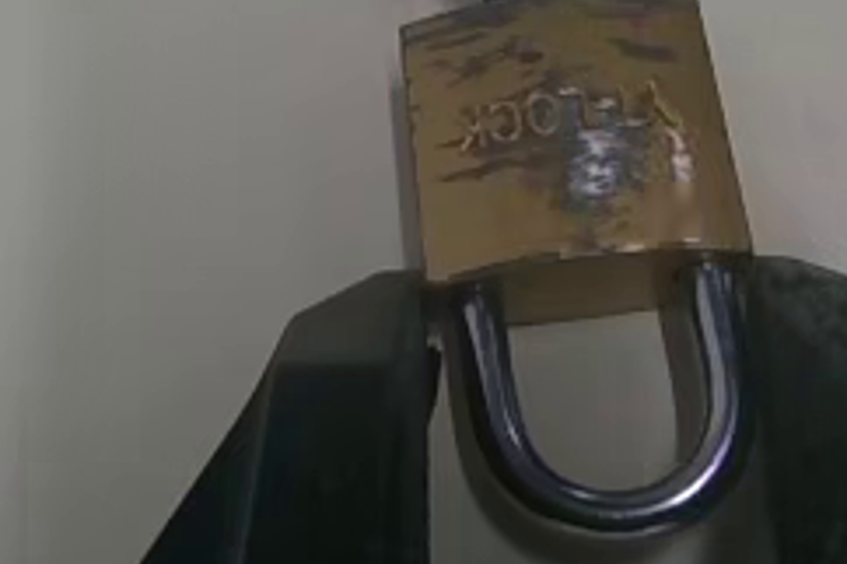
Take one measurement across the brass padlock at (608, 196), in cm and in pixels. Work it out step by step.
Actual size ≈ 2.2 cm
Opposite edges: (422, 222), (737, 179)
Size in pixels = √((737 - 422)² + (222 - 179)²) = 318 px
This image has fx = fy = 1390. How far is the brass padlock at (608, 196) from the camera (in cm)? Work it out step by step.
Distance = focal length × actual size / size in pixels = 1390 × 2.2 / 318 = 9.6 cm
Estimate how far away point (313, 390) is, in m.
0.078
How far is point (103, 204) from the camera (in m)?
0.109
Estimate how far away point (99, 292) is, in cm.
10.5
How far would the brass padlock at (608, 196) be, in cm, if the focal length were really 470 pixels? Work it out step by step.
Distance = focal length × actual size / size in pixels = 470 × 2.2 / 318 = 3.3 cm
